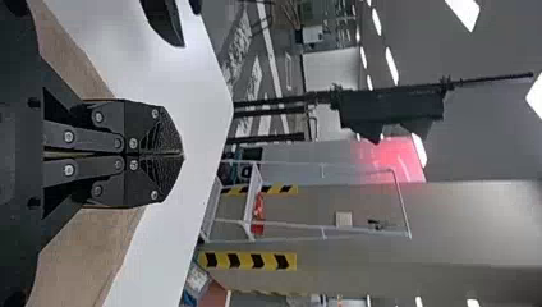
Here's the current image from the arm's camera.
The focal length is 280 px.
**Work out how far the spot at pixel (350, 285) is from the spot at pixel (288, 211).
1) 1.17 metres
2) 0.56 metres
3) 0.39 metres
4) 0.81 metres**
4

**Work out how far the spot at pixel (256, 278) is from the spot at pixel (298, 37).
1) 4.87 metres
2) 8.18 metres**
2

**Work out how far the spot at pixel (249, 137) is from the spot at pixel (47, 270).
1) 1.00 metres
2) 8.45 metres
3) 4.15 metres
4) 2.04 metres**
4

**Tell me the distance from the camera to the spot at pixel (47, 270).
1) 0.13 metres
2) 0.52 metres
3) 0.07 metres
4) 0.26 metres**
4

**What's the depth to the spot at pixel (288, 211)?
1) 13.10 metres
2) 2.33 metres
3) 7.37 metres
4) 4.15 metres**
2

**Give the depth of the spot at pixel (500, 174) relative to the camera.
1) 1.46 metres
2) 5.18 metres
3) 2.75 metres**
3

